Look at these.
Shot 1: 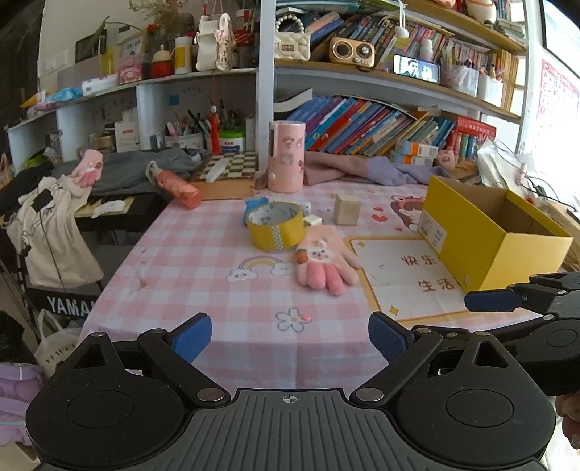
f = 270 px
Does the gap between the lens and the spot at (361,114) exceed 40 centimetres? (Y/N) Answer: Y
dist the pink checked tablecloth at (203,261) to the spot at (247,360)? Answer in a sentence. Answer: They're about 16.9 centimetres apart.
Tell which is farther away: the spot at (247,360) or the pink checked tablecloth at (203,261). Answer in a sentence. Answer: The pink checked tablecloth at (203,261) is more distant.
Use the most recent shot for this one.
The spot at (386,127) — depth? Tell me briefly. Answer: About 77.7 centimetres.
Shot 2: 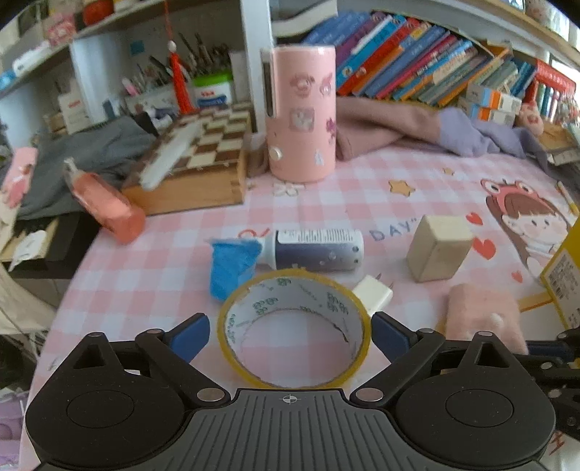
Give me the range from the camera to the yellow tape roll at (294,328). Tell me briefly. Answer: 19.3 centimetres or so.
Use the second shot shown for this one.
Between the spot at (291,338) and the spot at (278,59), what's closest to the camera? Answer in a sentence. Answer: I'd say the spot at (291,338).
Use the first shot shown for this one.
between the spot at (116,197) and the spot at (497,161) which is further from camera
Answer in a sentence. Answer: The spot at (497,161) is the farther one.
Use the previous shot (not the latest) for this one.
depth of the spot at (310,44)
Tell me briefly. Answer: Approximately 62.5 centimetres.
